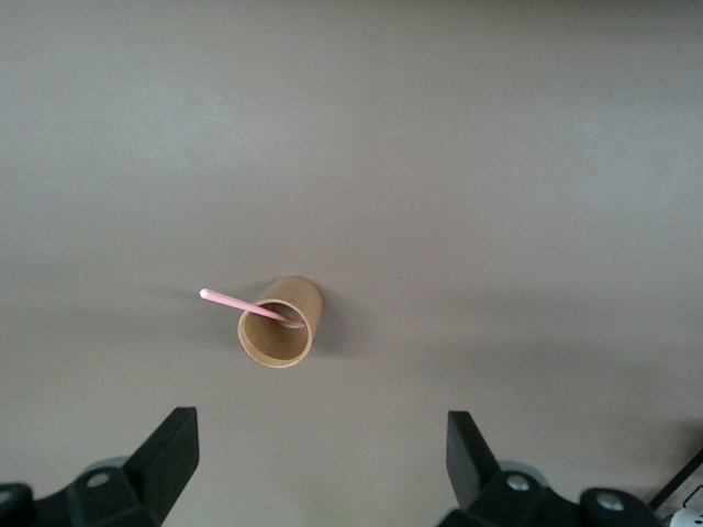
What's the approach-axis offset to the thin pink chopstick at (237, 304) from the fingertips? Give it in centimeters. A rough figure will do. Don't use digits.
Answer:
Twenty-six centimetres.
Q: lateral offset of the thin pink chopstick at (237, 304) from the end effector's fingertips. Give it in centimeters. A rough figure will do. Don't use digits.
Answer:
Left ten centimetres.
